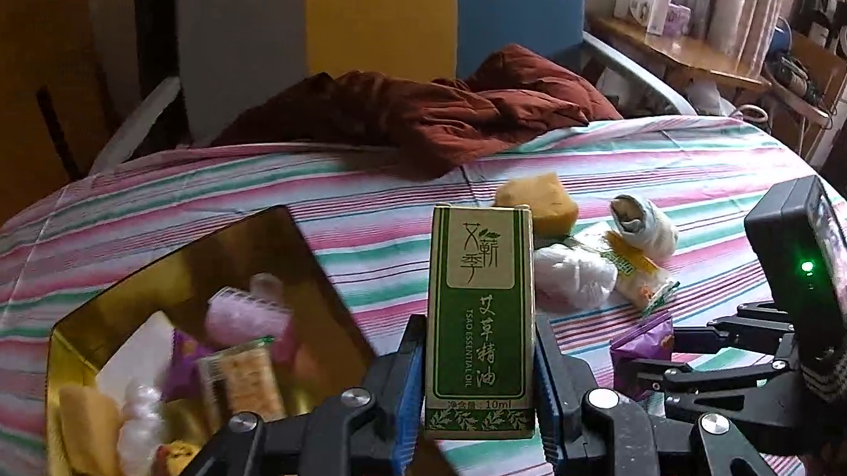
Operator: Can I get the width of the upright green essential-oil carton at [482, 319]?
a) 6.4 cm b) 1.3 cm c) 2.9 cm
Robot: c
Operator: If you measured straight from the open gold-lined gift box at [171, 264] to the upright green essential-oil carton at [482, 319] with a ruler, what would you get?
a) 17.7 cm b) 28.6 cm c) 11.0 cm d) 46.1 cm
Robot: b
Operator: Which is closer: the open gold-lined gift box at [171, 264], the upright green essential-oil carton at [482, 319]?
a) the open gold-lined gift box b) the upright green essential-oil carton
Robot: b
